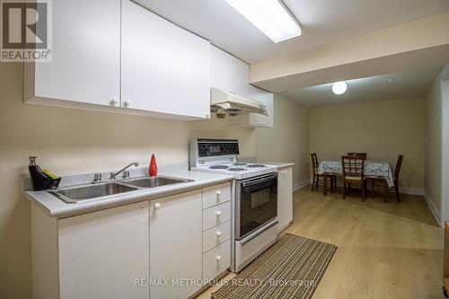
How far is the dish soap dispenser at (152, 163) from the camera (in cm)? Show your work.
Edge pixels: (152, 153), (152, 177)
Real size: about 20.9 cm
Size in the image = 177 - 153 = 24 px
Focal length: about 220 px
Distance from the camera = focal length * real size / size in the image = 220 * 20.9 / 24 = 191.6 cm
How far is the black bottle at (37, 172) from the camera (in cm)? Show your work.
Edge pixels: (34, 156), (43, 190)
Real size: about 21.4 cm
Size in the image = sqrt((43 - 34)^2 + (190 - 156)^2) = 35 px
Distance from the camera = focal length * real size / size in the image = 220 * 21.4 / 35 = 134.5 cm
